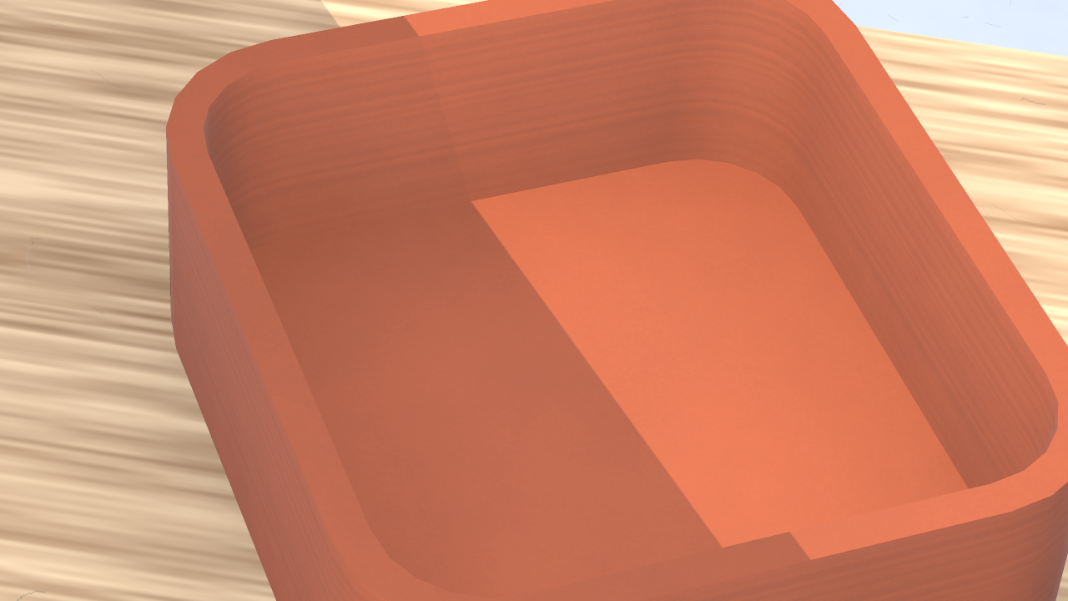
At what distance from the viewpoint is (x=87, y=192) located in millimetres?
613

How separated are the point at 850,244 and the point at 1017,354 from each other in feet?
0.21

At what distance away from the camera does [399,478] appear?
56.1 cm

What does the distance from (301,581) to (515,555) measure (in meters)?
0.04

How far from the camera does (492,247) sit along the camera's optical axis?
1.980 ft

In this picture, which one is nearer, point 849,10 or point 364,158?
point 364,158

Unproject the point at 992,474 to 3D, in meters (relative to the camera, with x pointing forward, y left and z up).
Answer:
(0.556, -0.077, -0.029)

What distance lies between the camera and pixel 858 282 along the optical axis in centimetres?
59.6

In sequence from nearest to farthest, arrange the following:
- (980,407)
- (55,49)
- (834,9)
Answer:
(980,407) < (834,9) < (55,49)

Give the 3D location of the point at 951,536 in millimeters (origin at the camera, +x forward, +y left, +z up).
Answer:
(505, -64, -36)

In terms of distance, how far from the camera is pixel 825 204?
0.60 meters

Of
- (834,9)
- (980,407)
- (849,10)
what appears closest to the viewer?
(980,407)

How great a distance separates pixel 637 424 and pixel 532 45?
2.82 inches

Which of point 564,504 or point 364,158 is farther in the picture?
point 364,158

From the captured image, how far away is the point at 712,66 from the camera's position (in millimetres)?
608

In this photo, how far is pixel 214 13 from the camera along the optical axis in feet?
2.14

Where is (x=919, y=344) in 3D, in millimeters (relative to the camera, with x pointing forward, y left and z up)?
(575, -67, -8)

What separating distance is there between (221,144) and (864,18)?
1205 millimetres

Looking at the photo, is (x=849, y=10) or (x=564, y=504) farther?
(x=849, y=10)

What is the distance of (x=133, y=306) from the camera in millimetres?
592

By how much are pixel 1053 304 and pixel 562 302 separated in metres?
0.09

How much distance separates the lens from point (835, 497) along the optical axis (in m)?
0.56

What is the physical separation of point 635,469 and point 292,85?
90 millimetres
